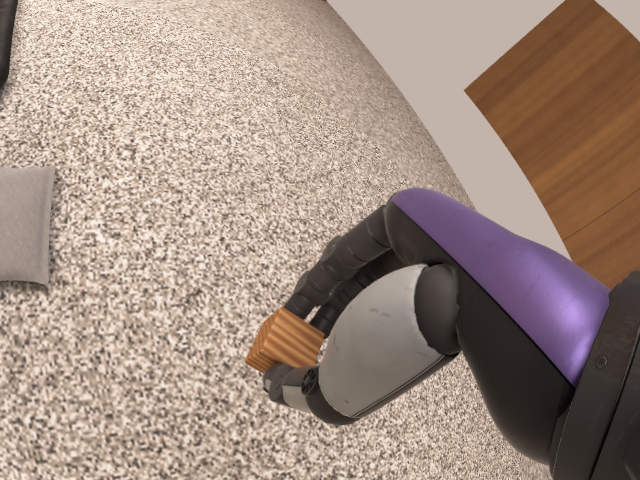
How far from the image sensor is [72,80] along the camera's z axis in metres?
0.538

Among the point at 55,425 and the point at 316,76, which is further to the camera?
the point at 316,76

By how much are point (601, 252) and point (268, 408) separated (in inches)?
171.44

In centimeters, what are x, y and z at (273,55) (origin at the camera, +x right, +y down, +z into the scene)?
(-18.1, -71.8, 113.2)

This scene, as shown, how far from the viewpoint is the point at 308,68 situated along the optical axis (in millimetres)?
1246

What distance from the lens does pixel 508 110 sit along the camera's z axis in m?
3.878

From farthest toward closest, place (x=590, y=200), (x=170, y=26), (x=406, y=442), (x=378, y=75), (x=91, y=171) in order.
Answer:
(x=590, y=200) → (x=378, y=75) → (x=170, y=26) → (x=406, y=442) → (x=91, y=171)

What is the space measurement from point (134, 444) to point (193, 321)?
21.6 cm

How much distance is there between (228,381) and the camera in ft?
1.529

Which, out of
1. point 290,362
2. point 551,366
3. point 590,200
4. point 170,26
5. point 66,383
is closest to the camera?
point 551,366

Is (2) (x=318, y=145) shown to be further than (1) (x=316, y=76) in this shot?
No

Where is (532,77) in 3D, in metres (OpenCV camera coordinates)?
(2.969, -2.270, 3.528)

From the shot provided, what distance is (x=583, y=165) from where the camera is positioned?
3.140 m

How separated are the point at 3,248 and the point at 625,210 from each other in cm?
480.8

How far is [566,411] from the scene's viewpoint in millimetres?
64

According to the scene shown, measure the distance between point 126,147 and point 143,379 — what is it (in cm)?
43.8

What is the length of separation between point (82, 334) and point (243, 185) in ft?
1.475

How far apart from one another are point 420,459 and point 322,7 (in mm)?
2772

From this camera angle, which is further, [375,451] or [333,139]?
[333,139]

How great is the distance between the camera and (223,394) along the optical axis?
0.450 metres

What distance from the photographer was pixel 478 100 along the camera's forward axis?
13.837 feet

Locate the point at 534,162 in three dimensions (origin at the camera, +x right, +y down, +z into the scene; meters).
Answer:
(2.868, -1.036, 3.664)

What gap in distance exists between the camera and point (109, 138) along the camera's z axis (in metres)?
0.542
